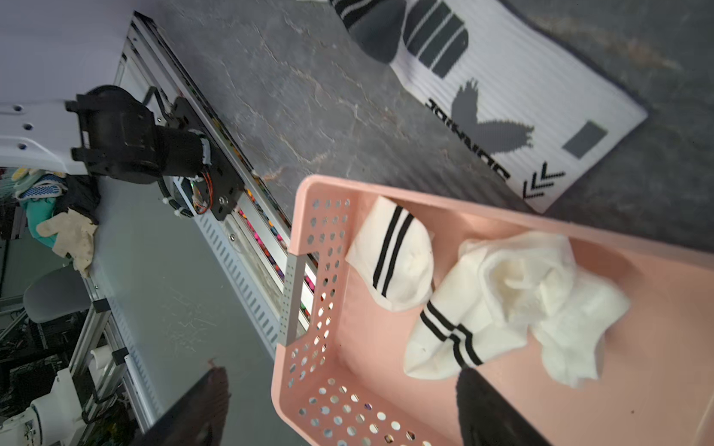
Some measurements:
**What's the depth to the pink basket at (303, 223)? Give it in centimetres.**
Maybe 23.5 centimeters.

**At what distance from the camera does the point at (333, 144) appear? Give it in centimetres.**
Roughly 31.4 centimeters from the viewpoint.

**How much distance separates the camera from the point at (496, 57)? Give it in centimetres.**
I'd estimate 23.7 centimeters.

